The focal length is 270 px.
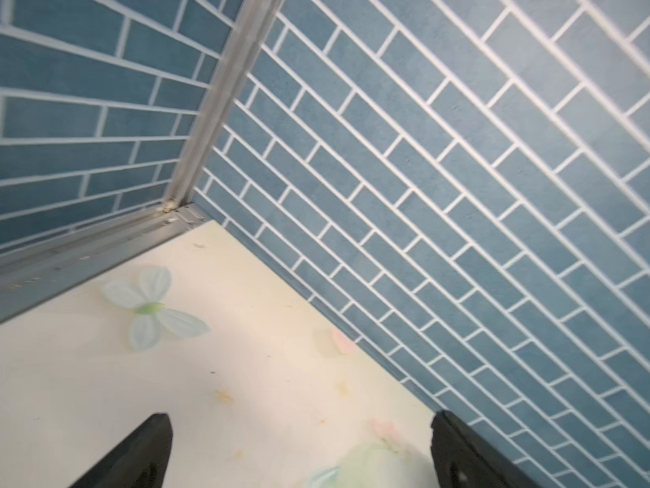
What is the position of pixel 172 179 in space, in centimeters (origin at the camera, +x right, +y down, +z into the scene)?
(-26.8, -10.5, 46.2)

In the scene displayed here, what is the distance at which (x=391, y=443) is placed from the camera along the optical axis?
40.2 centimetres

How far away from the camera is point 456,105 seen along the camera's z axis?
396mm

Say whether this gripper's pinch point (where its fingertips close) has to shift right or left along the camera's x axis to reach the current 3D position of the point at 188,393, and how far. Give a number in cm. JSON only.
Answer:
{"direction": "left", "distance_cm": 12.7}

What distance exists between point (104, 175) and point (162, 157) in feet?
0.317

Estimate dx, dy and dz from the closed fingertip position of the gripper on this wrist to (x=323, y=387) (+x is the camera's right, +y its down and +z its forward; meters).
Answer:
(0.005, 0.139, 0.294)

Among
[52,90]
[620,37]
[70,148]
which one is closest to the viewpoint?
[52,90]

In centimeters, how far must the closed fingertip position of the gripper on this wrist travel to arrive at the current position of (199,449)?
20.6

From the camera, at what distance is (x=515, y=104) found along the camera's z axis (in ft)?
1.263

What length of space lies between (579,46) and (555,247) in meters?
0.233

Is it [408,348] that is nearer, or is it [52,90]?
[52,90]

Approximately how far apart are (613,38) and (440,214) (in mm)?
242

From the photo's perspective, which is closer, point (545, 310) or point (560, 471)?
point (545, 310)

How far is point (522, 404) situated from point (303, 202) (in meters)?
0.543

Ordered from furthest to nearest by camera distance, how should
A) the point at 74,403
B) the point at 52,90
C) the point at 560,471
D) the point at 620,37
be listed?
the point at 560,471
the point at 620,37
the point at 52,90
the point at 74,403

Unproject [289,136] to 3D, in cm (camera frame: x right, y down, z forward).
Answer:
(-6.1, -16.0, 44.7)

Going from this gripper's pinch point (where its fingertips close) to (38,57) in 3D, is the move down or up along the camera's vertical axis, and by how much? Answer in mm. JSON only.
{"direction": "up", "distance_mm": 192}

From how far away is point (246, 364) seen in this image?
0.322 meters

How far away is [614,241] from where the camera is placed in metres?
0.414

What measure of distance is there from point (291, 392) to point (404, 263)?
27.2cm

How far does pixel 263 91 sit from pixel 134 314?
350 mm

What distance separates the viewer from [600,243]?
418 mm

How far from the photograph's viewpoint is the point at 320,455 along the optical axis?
0.306 m

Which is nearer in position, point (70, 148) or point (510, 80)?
point (70, 148)

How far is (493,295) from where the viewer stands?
1.558 feet

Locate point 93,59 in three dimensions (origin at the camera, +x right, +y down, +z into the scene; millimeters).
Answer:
(-210, -156, 238)

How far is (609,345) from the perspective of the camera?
472 mm
